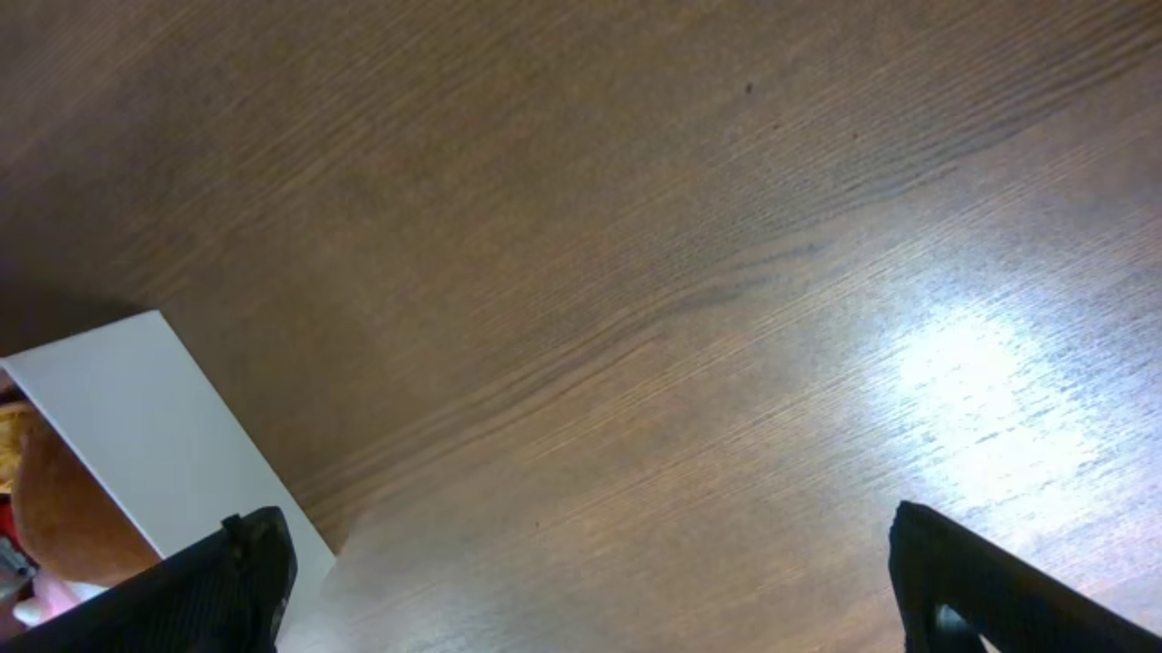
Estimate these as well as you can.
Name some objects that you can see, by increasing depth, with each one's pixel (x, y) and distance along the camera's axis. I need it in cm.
- white box: [128, 398]; 29.5 cm
- brown plush toy: [68, 523]; 30.4 cm

